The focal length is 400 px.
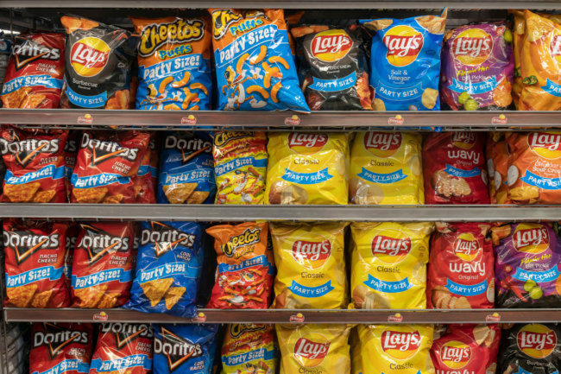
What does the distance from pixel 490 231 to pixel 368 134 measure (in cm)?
69

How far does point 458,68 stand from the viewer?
166 centimetres

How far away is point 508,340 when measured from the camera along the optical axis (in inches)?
71.3

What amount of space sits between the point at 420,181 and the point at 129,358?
151 cm

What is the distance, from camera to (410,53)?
1590mm

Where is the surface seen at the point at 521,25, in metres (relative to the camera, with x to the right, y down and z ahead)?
(0.98, -0.66, 1.62)

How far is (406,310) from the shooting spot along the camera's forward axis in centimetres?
167

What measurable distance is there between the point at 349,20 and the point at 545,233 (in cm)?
129

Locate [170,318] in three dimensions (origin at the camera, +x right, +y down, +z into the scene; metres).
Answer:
(-0.47, 0.56, 1.69)

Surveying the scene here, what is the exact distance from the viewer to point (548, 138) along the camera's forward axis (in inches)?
65.2

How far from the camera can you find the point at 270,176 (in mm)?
1695

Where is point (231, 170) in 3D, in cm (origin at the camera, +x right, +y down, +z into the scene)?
(-21, -7, 173)

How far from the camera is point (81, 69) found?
5.32ft

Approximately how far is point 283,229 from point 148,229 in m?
0.60

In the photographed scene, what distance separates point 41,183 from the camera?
1658 millimetres

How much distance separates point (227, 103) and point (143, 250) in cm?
74

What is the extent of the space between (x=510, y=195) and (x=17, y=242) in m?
2.09

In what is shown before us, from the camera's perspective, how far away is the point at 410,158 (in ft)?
5.81
